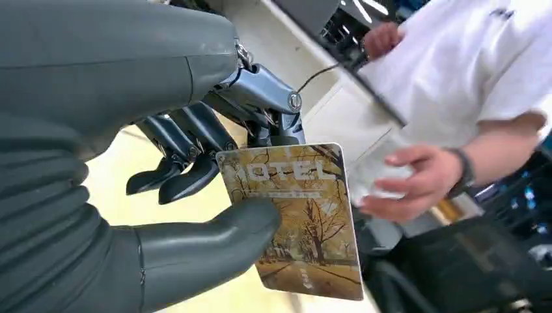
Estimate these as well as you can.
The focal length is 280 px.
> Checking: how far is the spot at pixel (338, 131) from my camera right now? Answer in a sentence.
The distance between the lens and the spot at pixel (338, 131) is 52.7 cm.
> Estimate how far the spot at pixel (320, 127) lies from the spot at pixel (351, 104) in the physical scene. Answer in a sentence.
The actual distance between the spot at pixel (351, 104) and the spot at pixel (320, 127) is close to 6.6 cm.
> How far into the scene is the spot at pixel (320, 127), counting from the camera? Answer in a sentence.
The estimated depth of the spot at pixel (320, 127) from the camera is 51.0 cm.
